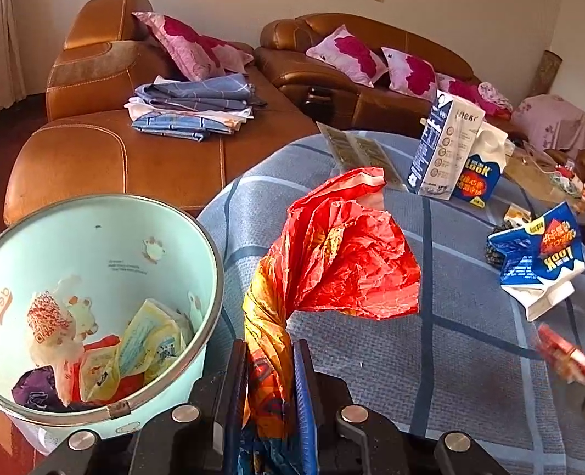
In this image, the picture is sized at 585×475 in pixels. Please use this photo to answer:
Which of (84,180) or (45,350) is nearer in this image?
(45,350)

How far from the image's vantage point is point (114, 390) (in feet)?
0.911

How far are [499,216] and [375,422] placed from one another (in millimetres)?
453

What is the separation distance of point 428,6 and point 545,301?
10.545 feet

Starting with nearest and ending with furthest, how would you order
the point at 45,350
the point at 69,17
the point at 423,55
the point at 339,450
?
the point at 339,450 < the point at 45,350 < the point at 69,17 < the point at 423,55

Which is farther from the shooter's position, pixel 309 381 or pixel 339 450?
pixel 309 381

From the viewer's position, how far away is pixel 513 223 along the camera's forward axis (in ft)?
1.291

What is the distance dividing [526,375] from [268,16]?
2.751 meters

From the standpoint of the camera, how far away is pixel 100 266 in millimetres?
320

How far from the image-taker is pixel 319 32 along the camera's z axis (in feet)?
6.957

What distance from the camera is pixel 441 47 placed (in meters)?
2.467

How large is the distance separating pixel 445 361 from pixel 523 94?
4.444 m

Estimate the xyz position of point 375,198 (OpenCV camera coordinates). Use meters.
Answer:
(0.037, -0.018, 0.149)

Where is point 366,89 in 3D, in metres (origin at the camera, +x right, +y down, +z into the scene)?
(0.463, -0.910, 1.912)

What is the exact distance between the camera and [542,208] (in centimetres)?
48.9

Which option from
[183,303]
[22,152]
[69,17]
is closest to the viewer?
[183,303]

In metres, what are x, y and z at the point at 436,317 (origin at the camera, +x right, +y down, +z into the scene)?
(0.114, 0.061, 0.244)

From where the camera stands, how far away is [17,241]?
232 millimetres

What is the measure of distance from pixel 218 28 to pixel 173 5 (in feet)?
1.324

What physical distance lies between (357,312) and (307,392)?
5.7cm

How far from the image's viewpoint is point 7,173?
4.194ft

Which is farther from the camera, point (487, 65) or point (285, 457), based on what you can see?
point (487, 65)

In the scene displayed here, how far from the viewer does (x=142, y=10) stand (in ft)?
4.008
